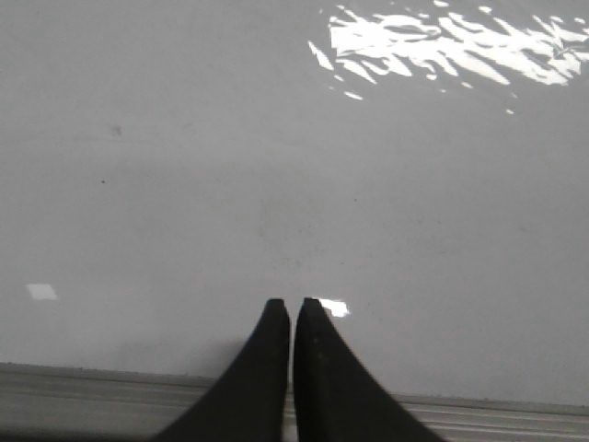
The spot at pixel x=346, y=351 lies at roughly 8.7 centimeters from the camera.
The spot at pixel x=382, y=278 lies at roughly 15.3 centimeters from the camera.
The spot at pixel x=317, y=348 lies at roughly 8.7 centimeters from the camera.
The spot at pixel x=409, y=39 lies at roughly 16.2 centimeters from the camera.
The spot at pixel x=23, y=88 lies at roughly 16.0 centimeters from the camera.
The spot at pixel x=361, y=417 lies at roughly 6.7 centimeters from the camera.
